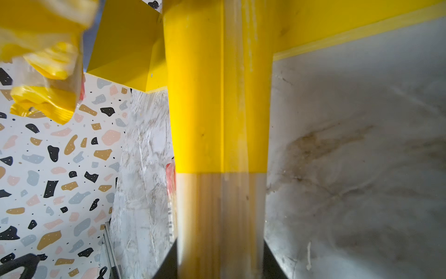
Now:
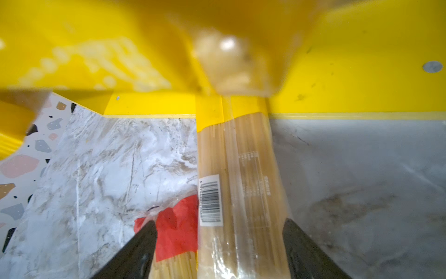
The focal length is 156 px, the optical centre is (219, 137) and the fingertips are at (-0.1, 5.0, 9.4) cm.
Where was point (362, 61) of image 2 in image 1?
out of view
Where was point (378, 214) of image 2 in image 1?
[351, 146]
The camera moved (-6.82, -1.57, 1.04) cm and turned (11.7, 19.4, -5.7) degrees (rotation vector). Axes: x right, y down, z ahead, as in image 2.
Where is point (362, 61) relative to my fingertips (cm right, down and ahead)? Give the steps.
In image 1: out of view, so can't triangulate
Depth: about 13.8 cm
Right of the camera: about 12.7 cm
Down from the camera: about -6.3 cm
Offset = (right, down, depth) - fingertips = (12.7, -6.3, 13.8) - (-0.1, 5.0, 9.4) = (12.8, -11.3, 4.4) cm
Between the fingers? no
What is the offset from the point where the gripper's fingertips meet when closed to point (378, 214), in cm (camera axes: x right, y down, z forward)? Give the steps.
In image 1: (351, 146)
Lens distortion: small
Corrected for the turn = (351, 146) rotated by (-11.7, -19.4, 5.7) degrees = (279, 183)
Disparity in x = 279 - 378 = -99 px
Pixels from centre = 279 - 219 = 60 px
Depth = (focal length * move right - pixels from centre * move ahead) / disparity = (156 * (-6.82) - 60 * 1.04) / (-99) = (-1063.92 - 62.4) / (-99) = -1126.32 / (-99) = 11.4 cm
Right of the camera: about 11.6 cm
Down from the camera: about 5.2 cm
Offset = (right, down, depth) - fingertips = (11.6, 5.2, 11.4) - (-0.1, 5.0, 9.4) = (11.7, 0.2, 2.0) cm
Between the fingers? no
